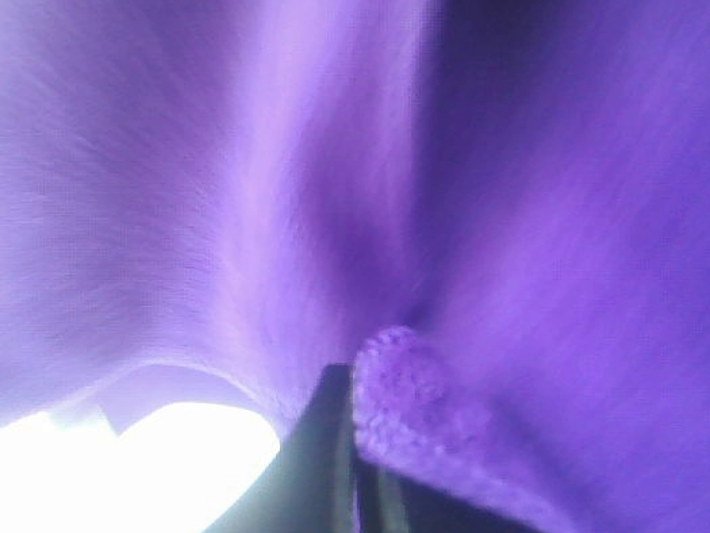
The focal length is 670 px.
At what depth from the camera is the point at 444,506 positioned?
0.246 ft

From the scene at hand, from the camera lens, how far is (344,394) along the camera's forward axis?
10.3 cm

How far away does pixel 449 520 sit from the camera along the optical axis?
72mm

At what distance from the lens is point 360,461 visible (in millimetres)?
98

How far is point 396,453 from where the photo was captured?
0.288 feet
